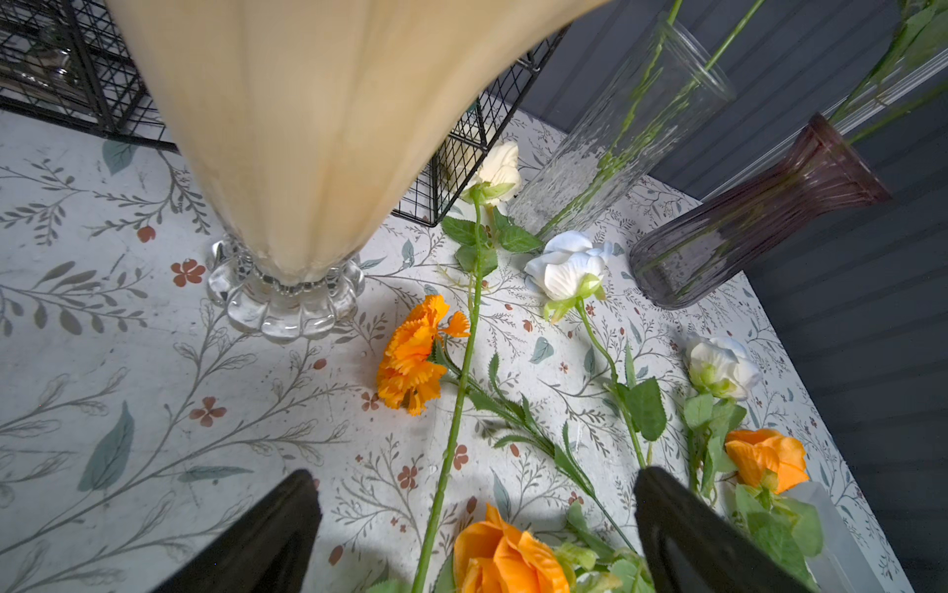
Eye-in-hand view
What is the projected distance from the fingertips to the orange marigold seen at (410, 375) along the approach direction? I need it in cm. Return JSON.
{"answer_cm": 9.7}
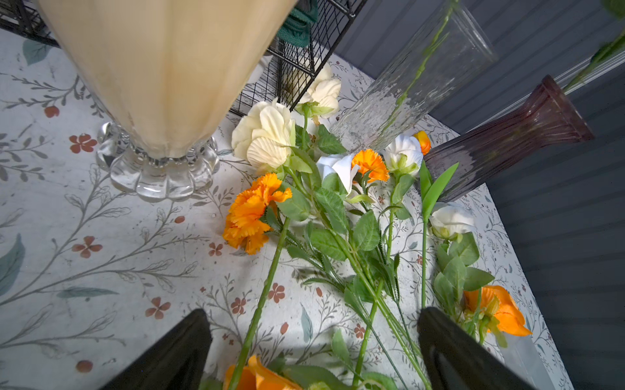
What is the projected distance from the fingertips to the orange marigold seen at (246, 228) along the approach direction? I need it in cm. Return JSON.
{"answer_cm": 8.5}
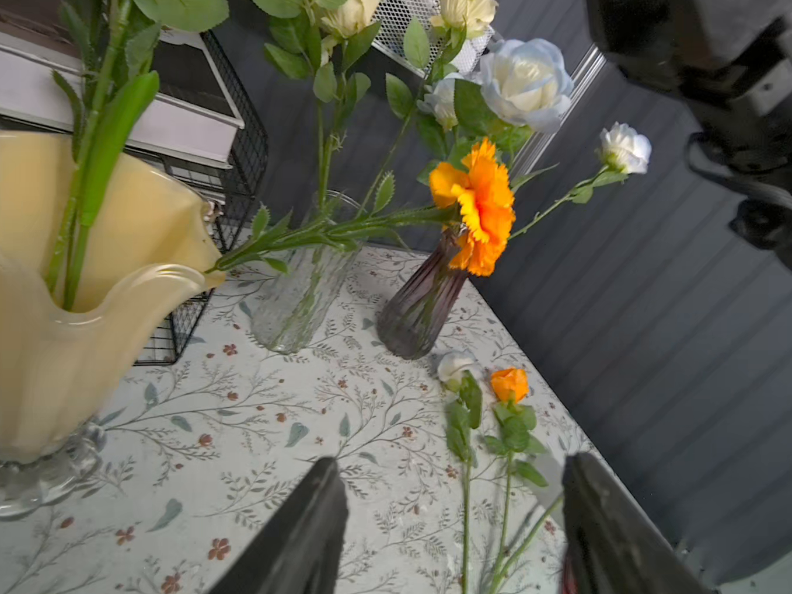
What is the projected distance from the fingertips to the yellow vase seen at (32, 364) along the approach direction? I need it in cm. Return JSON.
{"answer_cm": 9.6}
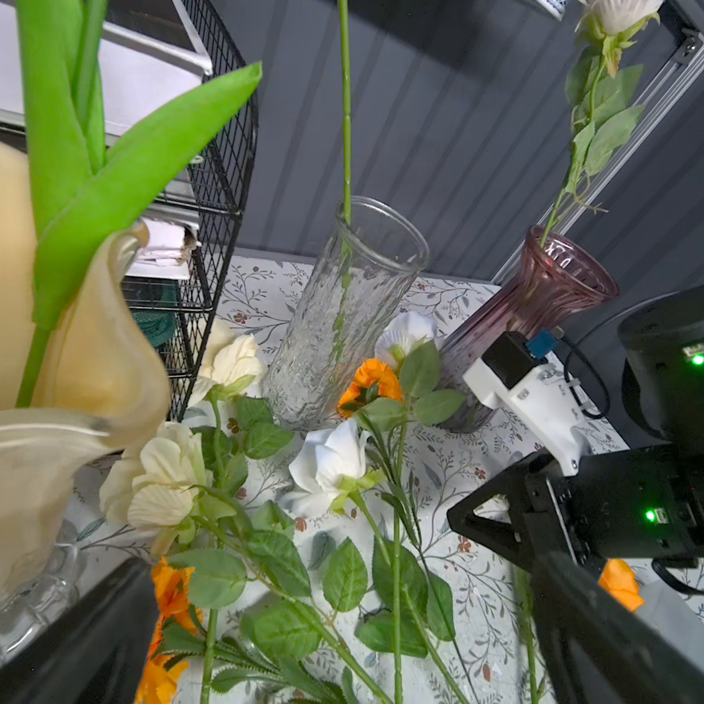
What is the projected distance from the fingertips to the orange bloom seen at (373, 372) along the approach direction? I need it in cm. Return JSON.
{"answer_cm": 27.2}
